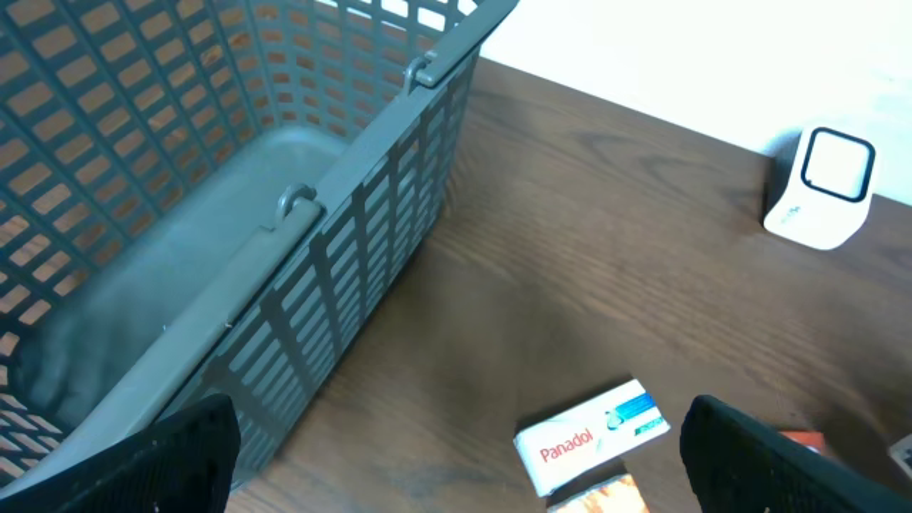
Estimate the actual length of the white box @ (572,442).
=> 127 millimeters
